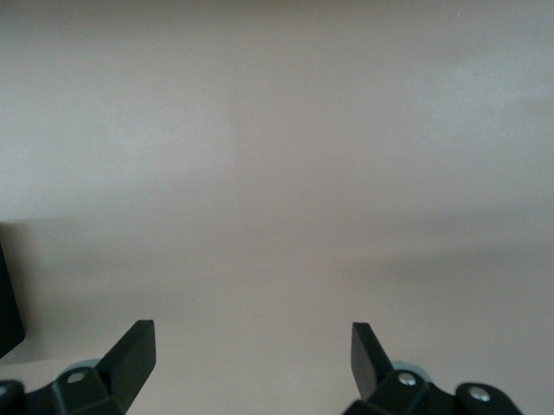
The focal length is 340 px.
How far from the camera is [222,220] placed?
1.794 feet

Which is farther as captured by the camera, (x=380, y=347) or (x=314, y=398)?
(x=314, y=398)

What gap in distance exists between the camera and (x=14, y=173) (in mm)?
551

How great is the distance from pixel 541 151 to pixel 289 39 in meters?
0.425

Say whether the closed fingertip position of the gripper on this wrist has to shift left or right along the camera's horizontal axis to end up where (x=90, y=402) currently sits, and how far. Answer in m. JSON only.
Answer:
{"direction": "left", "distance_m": 0.044}

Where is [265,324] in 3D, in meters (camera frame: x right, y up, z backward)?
(-0.023, -0.196, -0.564)

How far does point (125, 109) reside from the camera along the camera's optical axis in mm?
532

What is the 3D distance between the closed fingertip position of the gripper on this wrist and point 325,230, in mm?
389

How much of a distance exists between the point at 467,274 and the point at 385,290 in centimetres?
13.5

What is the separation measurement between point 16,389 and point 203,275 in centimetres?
44.9

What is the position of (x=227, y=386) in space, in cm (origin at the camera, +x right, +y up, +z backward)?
(-9.1, -30.9, -58.0)

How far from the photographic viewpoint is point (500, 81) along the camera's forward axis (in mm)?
503

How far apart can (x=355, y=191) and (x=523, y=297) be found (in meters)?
0.327

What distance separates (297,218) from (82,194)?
0.357 meters

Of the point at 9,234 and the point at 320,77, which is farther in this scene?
the point at 9,234

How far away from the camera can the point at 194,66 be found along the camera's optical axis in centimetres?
51.9

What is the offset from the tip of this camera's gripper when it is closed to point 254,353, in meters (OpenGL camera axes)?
(-0.031, -0.188, -0.407)

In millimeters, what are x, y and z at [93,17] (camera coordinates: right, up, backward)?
(-290, 298, -516)

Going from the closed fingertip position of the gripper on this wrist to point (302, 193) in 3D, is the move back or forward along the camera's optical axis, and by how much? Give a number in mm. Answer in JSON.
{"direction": "forward", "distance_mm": 373}

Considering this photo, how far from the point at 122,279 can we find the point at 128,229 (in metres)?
0.088

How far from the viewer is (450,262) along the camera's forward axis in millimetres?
540

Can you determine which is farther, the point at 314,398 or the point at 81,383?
the point at 314,398

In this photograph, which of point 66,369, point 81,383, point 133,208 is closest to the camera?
point 81,383

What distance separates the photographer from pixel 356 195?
0.533 meters

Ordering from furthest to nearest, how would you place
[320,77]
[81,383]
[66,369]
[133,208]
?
[66,369], [133,208], [320,77], [81,383]

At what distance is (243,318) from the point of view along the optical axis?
1.853 ft

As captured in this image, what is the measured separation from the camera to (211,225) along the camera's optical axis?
0.549 metres
